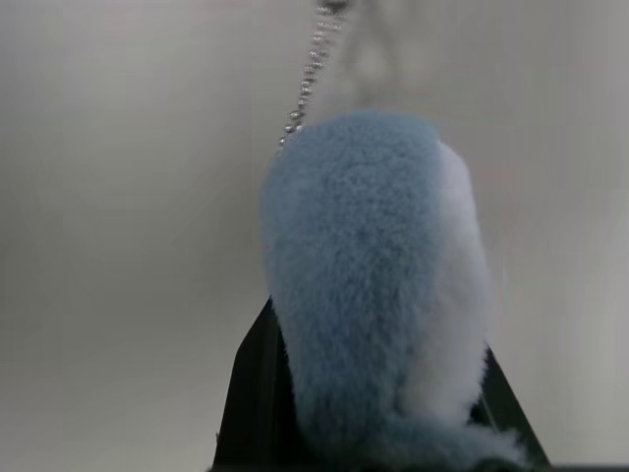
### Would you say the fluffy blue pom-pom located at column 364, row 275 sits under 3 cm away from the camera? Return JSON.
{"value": false}

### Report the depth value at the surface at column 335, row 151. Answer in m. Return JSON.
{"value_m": 0.067}

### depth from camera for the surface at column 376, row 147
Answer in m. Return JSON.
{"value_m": 0.066}

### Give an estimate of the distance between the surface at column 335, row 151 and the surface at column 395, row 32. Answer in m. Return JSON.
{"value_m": 0.083}

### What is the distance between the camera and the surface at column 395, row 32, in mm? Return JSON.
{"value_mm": 127}

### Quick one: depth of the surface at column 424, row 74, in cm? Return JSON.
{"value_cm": 13.2}

